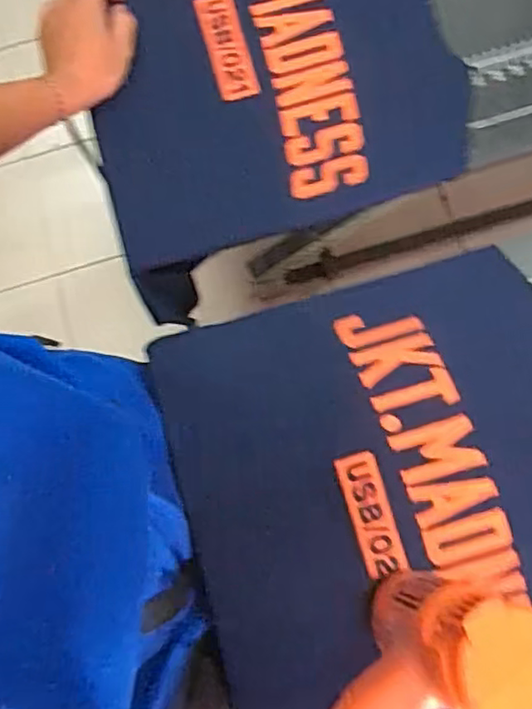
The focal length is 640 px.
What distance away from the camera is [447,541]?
0.561 m

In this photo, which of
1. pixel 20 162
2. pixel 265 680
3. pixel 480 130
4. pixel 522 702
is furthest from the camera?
pixel 20 162

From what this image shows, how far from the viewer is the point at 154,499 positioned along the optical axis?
49.3 cm

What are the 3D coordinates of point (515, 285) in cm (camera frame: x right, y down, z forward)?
(22.8, -6.3, 57.8)

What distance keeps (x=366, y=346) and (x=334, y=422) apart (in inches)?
2.94

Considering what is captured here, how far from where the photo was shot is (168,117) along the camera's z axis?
2.060 ft

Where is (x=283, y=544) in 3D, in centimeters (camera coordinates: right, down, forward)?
(1.6, 16.6, 58.3)

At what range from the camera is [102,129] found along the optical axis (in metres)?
0.625

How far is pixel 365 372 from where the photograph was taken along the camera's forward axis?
1.914 ft

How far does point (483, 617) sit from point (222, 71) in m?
0.534

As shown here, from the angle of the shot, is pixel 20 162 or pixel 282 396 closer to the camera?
pixel 282 396

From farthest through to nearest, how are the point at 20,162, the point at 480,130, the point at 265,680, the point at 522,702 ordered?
the point at 20,162 > the point at 480,130 > the point at 265,680 > the point at 522,702

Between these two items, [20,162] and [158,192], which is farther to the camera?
[20,162]

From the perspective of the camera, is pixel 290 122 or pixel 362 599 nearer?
pixel 362 599

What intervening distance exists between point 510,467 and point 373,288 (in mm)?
197

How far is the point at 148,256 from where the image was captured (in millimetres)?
625

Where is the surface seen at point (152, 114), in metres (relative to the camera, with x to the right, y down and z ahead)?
(-0.113, -0.240, 0.626)

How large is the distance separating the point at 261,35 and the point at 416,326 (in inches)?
13.32

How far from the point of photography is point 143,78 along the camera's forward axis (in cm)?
64.0

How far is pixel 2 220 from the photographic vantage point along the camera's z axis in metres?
1.633

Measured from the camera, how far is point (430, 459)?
572 millimetres

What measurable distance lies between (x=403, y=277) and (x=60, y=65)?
1.264ft

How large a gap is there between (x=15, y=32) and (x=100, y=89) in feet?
5.819
